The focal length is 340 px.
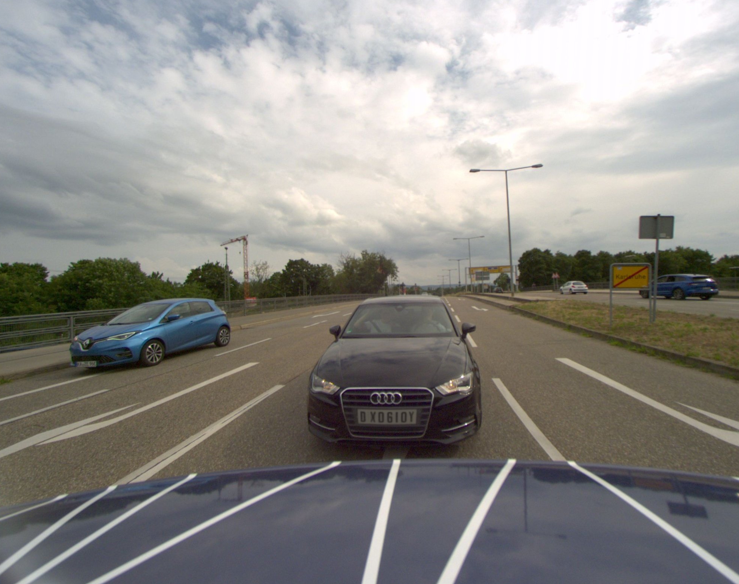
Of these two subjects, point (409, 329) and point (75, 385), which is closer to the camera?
point (409, 329)

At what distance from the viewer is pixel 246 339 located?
1308 centimetres

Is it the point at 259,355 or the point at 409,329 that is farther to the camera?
the point at 259,355

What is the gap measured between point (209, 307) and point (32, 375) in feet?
12.8

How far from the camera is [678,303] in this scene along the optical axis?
17.1 meters

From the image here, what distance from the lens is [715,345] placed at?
625 centimetres

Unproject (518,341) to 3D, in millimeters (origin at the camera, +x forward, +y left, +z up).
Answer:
(9271, -4260, -1382)

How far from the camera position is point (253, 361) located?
28.9 ft

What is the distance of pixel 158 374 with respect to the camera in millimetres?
8097

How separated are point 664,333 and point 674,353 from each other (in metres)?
1.98

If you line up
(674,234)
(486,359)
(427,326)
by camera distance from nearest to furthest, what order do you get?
(427,326) → (486,359) → (674,234)

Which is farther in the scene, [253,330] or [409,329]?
[253,330]

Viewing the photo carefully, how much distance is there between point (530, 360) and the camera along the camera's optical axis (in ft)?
22.9

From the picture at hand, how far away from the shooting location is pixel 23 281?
69890 millimetres

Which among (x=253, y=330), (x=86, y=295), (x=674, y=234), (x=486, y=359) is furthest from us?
(x=86, y=295)

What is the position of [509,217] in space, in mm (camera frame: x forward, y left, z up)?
(25656, -11026, 5824)

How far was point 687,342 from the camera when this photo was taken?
22.2 feet

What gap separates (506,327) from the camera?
12090mm

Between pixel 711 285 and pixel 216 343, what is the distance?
2461 cm

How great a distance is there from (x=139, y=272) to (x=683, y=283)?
86.2 metres

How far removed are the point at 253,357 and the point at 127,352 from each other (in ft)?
8.81

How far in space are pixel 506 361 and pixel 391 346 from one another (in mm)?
3817

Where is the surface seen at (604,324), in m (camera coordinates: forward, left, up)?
(9.79, -7.20, -1.00)
